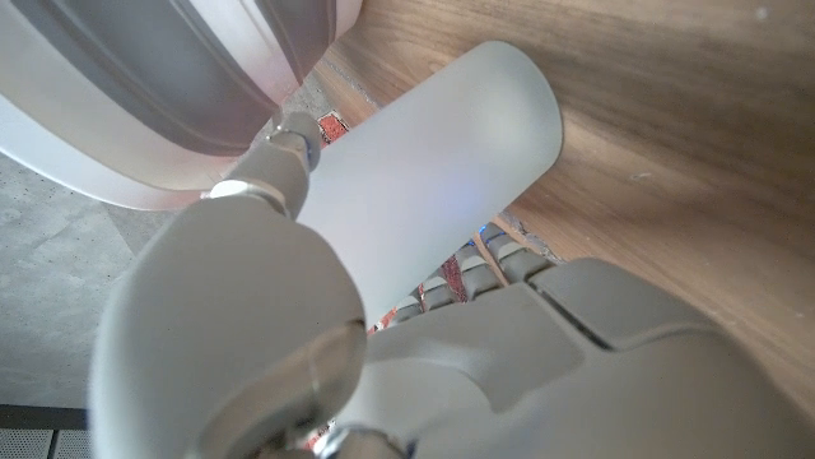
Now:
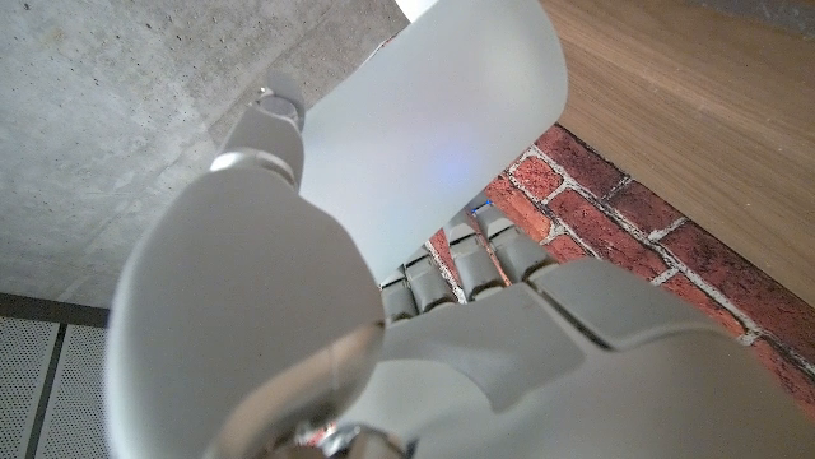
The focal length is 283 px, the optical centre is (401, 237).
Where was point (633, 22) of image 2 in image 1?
hidden
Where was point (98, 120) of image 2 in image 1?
out of view
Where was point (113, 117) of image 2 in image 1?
out of view
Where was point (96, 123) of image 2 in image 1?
out of view
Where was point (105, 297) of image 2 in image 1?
out of view
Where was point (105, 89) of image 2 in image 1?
out of view
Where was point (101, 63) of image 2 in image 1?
out of view
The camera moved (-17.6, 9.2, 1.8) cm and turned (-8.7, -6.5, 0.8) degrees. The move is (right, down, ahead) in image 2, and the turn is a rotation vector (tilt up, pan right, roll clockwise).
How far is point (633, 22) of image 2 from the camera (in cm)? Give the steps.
In image 1: hidden, so can't triangulate
Depth by eye ≈ 31.2 cm
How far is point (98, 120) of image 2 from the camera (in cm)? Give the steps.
In image 1: out of view, so can't triangulate
Depth by eye ≈ 74.4 cm
